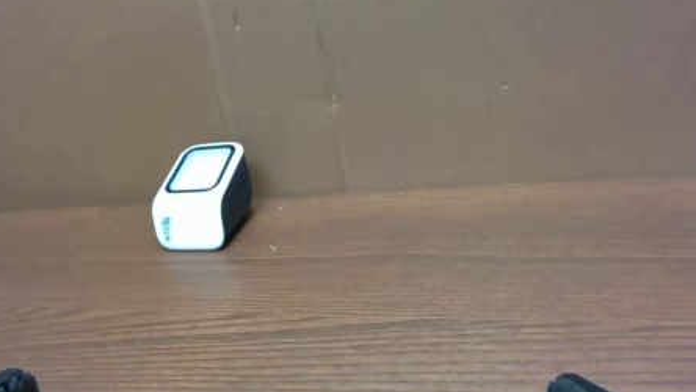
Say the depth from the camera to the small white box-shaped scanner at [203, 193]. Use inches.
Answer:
Close to 22.0 inches.
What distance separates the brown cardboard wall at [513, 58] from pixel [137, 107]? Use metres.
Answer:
Close to 0.488 metres.
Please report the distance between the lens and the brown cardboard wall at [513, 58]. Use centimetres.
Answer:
Maybe 56.3 centimetres.
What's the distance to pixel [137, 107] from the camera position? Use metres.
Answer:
Maybe 0.691 metres.
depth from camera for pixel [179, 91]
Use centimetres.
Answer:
Depth: 66.4 centimetres.
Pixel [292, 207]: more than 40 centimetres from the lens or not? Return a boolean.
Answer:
True
